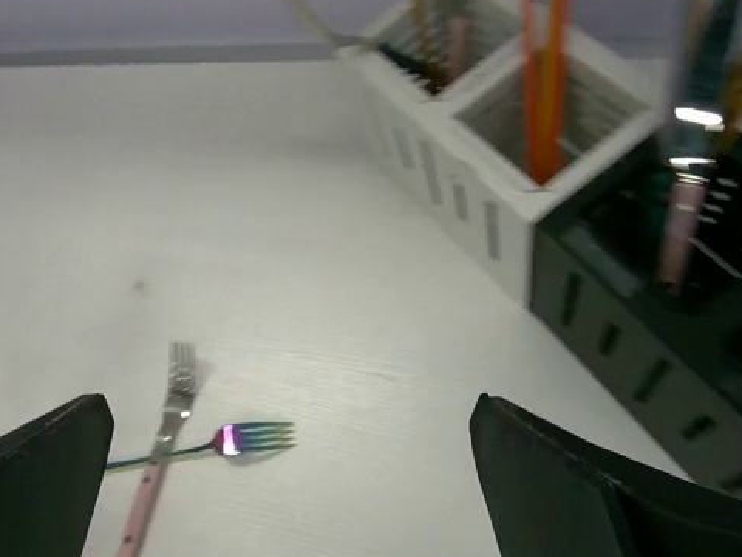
Left/right direction to push the white container at <461, 184> to the black container at <639, 341>: right.
The vertical direction in the picture that takes the white container at <461, 184> to the black container at <639, 341> is down.
